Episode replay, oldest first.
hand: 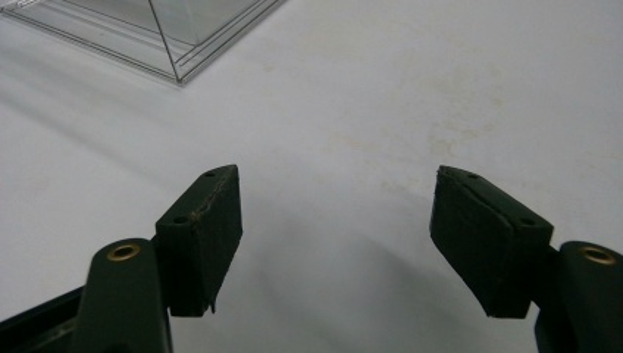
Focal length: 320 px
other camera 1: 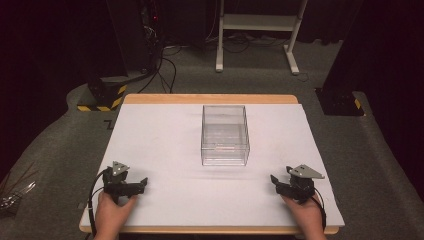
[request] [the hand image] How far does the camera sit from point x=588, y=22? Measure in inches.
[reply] 9.3
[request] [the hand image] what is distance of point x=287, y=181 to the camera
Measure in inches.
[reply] 5.7
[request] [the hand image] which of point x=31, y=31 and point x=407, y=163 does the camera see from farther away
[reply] point x=31, y=31
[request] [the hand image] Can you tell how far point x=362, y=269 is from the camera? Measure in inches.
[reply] 4.8
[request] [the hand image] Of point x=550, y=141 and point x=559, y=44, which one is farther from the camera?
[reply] point x=559, y=44
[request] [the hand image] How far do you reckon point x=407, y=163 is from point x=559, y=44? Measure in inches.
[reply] 6.5
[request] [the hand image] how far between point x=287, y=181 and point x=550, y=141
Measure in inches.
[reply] 5.5
